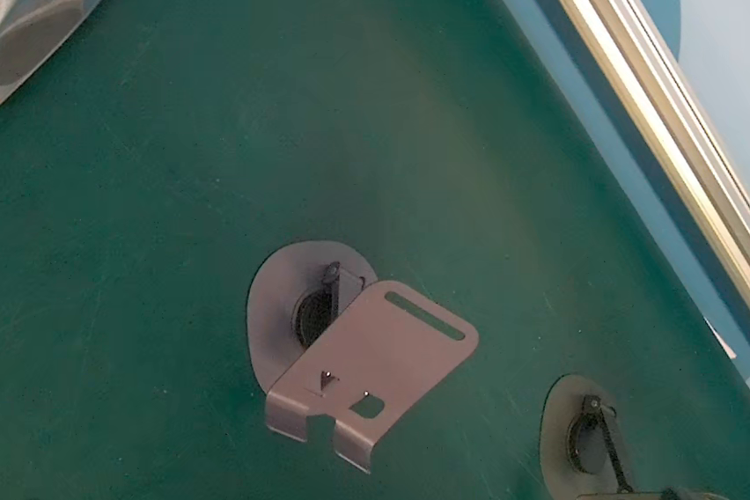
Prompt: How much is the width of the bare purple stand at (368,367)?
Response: Somewhere near 9.3 centimeters.

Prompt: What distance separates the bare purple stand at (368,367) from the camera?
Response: Depth: 24.9 centimeters.

